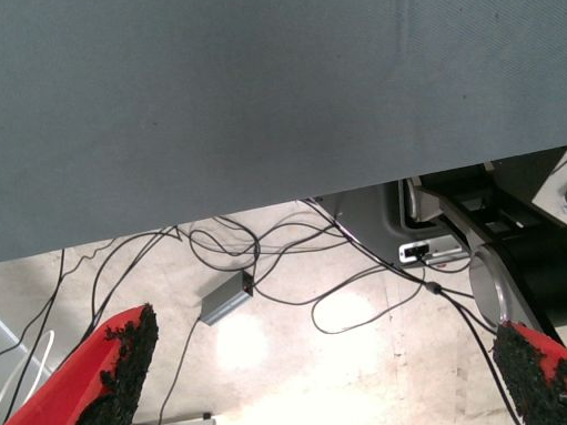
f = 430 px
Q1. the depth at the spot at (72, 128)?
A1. 21.6 centimetres.

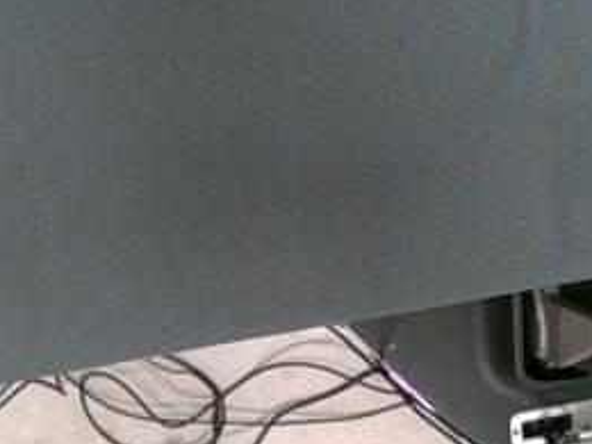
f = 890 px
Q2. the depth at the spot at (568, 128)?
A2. 22.7 centimetres.

